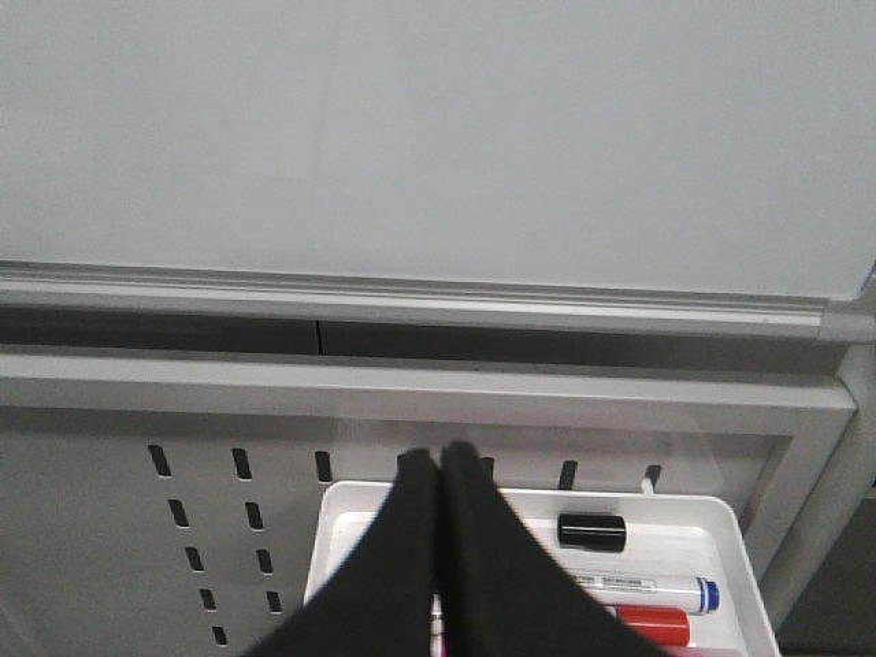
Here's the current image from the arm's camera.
In the real world, how wide is the black cap? A rough figure will do.
17 millimeters
What's the distance to the white tray from the camera position?
(1) 334 millimeters (2) 187 millimeters
1
Along whichever side is longest, how long is the black cap?
(1) 12 millimeters (2) 20 millimeters (3) 33 millimeters (4) 53 millimeters
3
Please identify which of the whiteboard and the black cap is nearest the camera.
(1) the whiteboard (2) the black cap
1
